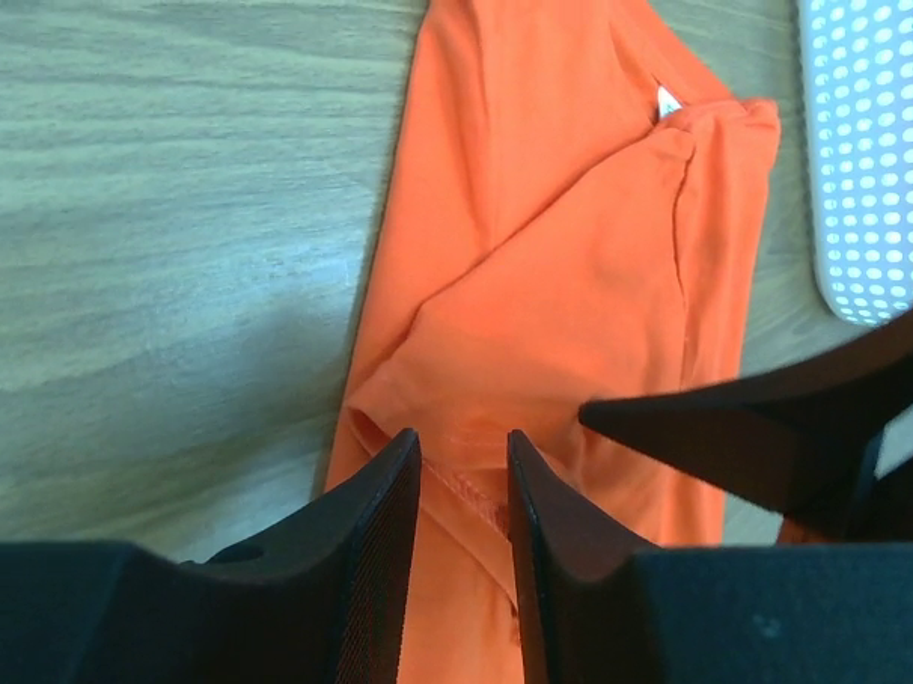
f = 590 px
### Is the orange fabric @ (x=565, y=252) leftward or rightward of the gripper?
right

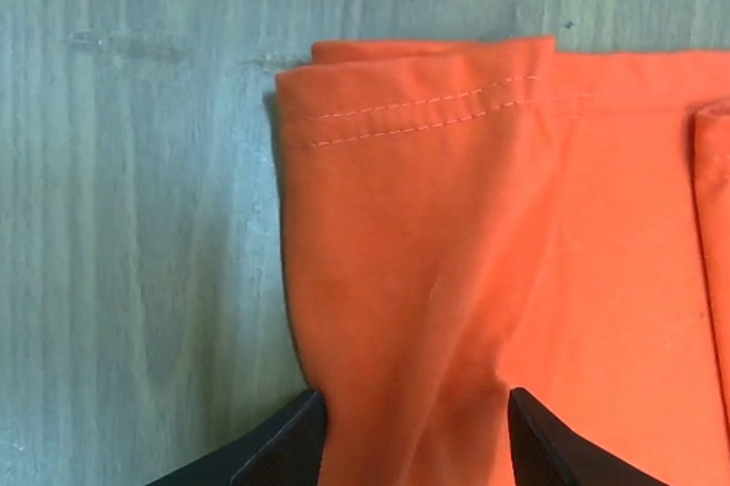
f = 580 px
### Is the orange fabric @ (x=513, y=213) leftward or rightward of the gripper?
right

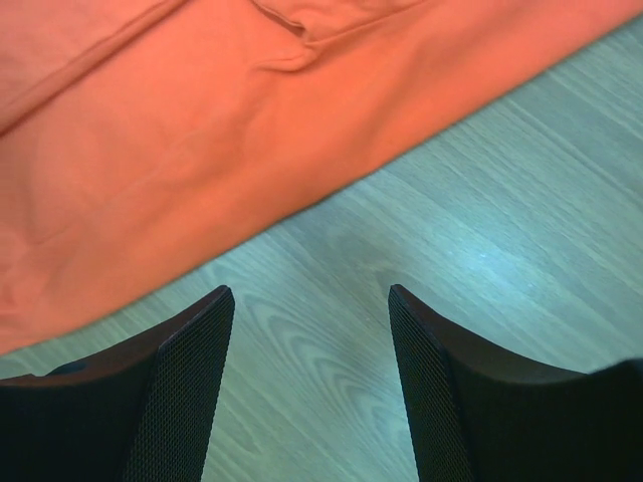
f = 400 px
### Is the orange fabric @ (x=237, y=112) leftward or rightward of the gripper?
left

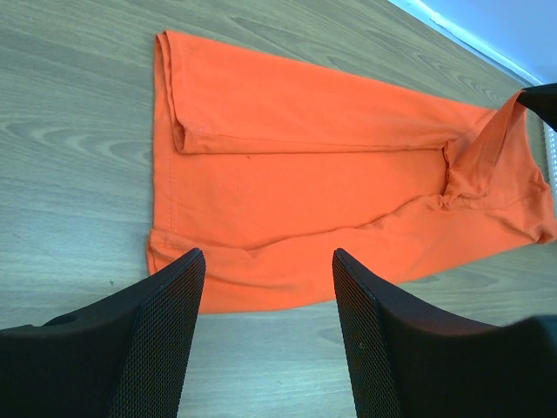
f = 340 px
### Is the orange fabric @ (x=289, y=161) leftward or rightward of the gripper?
right

